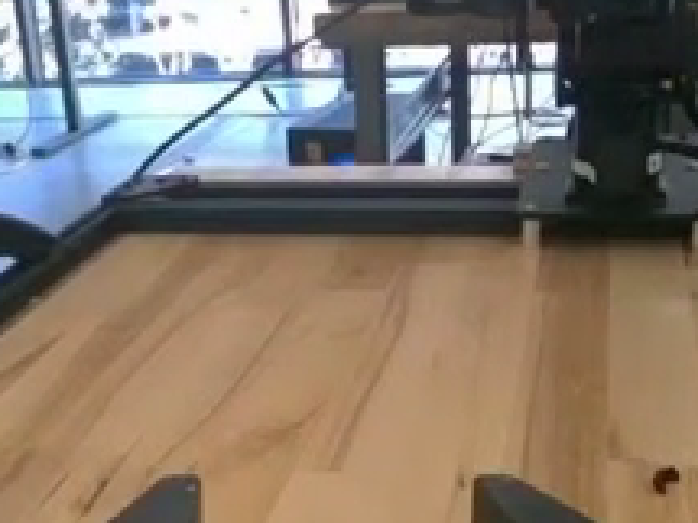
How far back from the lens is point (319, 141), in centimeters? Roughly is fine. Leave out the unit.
262
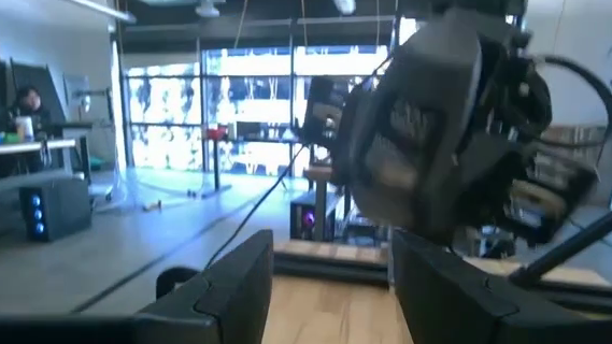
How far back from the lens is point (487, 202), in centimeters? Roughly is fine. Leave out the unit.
20
